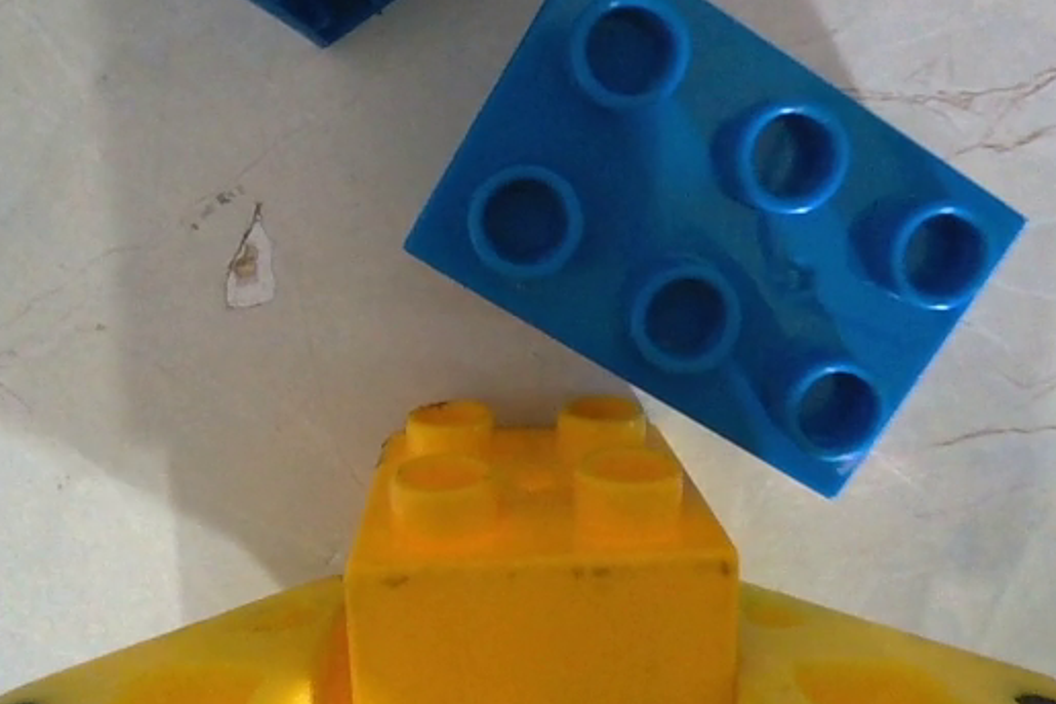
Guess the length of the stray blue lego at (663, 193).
4.6 cm
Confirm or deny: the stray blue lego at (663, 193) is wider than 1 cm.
yes
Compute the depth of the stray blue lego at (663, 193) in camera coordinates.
6.9 cm
